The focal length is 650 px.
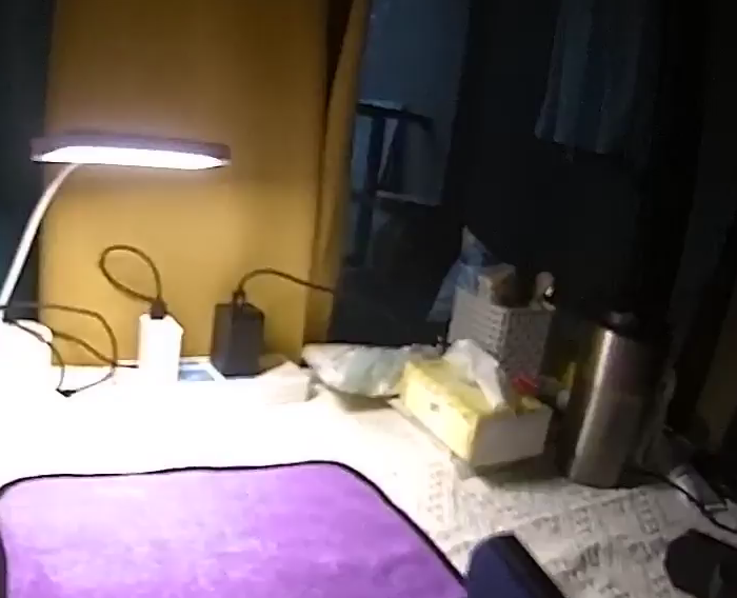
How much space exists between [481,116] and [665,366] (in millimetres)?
2067

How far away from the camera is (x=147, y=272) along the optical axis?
61.6 cm

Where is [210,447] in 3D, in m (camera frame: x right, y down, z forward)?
(-0.136, 0.130, 0.539)

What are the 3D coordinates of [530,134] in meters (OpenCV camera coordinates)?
(0.615, -0.599, 2.285)

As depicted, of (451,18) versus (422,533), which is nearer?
(422,533)

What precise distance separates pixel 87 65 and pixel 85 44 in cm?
2.0

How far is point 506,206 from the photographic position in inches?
95.05

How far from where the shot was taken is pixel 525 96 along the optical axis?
2.284 meters

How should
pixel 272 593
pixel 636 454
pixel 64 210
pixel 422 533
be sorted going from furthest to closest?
pixel 636 454
pixel 64 210
pixel 422 533
pixel 272 593

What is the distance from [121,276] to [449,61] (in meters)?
2.274

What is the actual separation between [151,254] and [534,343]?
45.8 cm

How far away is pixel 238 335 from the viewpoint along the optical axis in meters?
0.625

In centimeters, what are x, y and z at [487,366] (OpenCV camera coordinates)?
(11.3, 6.0, 59.5)

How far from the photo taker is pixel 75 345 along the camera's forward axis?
60.8 centimetres

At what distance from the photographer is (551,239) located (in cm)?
223.2

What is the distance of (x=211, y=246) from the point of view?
0.632m

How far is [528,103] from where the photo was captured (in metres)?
2.272

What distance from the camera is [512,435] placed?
57.2 centimetres

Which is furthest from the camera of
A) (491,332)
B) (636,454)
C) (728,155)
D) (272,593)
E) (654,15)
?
(654,15)

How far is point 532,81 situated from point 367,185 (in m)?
0.827

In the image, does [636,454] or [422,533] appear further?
[636,454]

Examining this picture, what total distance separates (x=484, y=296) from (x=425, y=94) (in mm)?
2104

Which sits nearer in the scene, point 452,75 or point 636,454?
point 636,454
